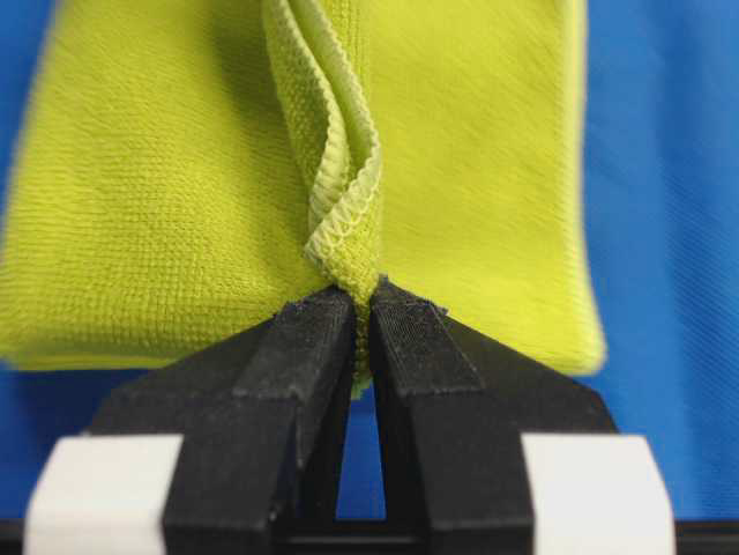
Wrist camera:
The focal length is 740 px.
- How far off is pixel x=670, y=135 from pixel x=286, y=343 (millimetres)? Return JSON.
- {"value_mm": 143}
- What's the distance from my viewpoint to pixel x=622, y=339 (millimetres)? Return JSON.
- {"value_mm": 177}
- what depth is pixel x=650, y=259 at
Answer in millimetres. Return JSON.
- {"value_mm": 185}
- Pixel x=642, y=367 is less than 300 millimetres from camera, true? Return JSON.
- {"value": true}
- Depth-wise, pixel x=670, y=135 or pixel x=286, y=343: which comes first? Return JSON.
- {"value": "pixel x=286, y=343"}
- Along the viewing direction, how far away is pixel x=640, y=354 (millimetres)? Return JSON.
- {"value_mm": 175}
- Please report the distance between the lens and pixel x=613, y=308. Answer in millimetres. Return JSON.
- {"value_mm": 180}
